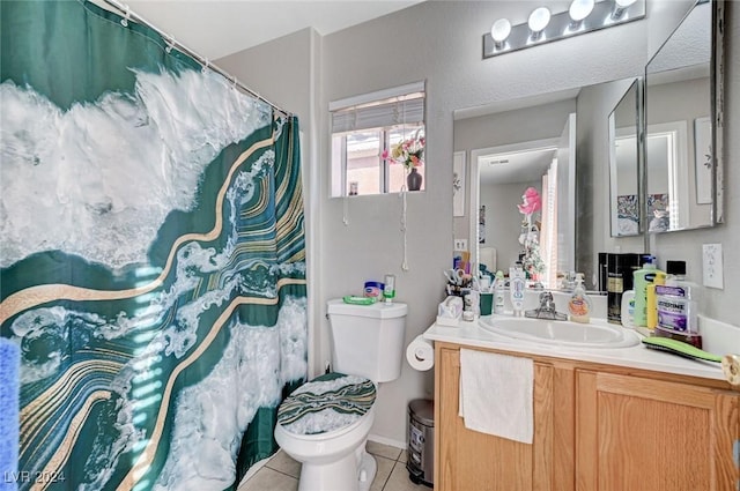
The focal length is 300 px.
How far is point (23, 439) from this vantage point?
2.48 ft

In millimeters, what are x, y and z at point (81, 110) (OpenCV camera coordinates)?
(-834, -391, 868)

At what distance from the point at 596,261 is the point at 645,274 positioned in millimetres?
209

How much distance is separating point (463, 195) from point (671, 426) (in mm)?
1118

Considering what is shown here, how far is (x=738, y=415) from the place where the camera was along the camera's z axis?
0.77 meters

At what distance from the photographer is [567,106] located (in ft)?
4.58

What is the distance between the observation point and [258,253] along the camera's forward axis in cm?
148

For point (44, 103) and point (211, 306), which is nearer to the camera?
point (44, 103)

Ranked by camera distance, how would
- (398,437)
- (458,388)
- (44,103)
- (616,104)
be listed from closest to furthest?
(44,103) < (458,388) < (616,104) < (398,437)

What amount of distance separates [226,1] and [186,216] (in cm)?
136

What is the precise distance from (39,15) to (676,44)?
199 centimetres

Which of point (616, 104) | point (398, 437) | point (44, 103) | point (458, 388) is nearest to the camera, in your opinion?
point (44, 103)

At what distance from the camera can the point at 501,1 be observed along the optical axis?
58.1 inches

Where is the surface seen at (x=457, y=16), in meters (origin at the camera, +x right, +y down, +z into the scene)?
(0.46, -1.20, 1.57)

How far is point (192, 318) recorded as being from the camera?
1.18 m

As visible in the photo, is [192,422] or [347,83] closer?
[192,422]

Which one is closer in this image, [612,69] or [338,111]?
[612,69]

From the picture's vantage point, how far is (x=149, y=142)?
104cm

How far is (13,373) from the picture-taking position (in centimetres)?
72

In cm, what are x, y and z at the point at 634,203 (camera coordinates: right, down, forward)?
(113, -18, 128)

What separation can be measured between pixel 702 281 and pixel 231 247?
1.75 m

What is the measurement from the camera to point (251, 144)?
4.82 ft

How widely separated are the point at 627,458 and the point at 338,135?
6.30 feet
